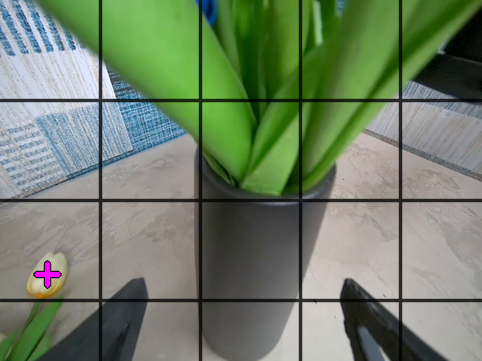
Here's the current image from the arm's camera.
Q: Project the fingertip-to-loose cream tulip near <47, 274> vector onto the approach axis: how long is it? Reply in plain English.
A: Measured along the approach axis, the fingertips are short of the loose cream tulip near <47, 274> by 99 mm.
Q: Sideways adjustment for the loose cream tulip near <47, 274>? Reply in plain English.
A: In the left-right direction, the loose cream tulip near <47, 274> is displaced from the claw by 218 mm left.
